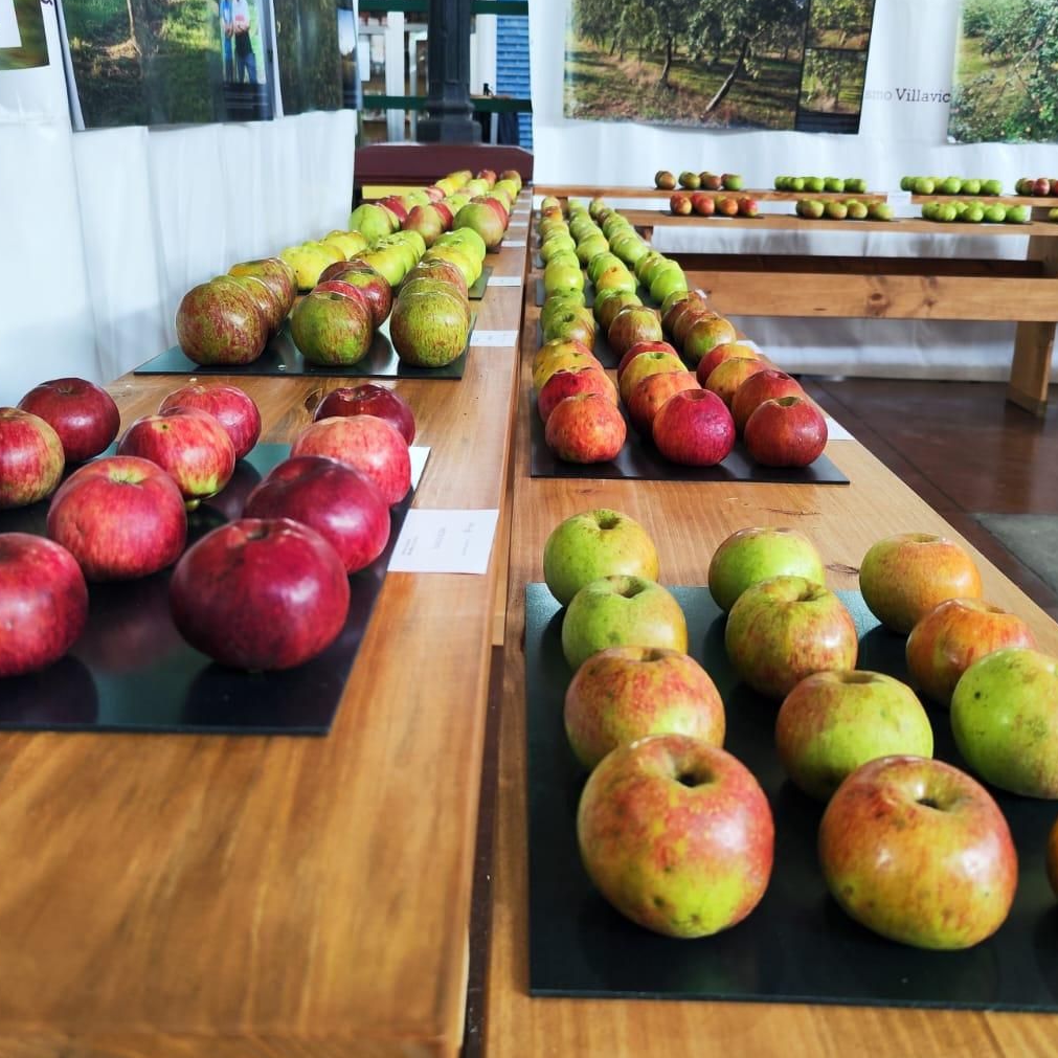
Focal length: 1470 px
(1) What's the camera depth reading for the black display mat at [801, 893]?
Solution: 22.6 inches.
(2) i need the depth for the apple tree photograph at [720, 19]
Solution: Somewhere near 158.6 inches.
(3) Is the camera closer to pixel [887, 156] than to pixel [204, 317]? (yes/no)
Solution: No
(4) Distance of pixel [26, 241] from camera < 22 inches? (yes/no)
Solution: No
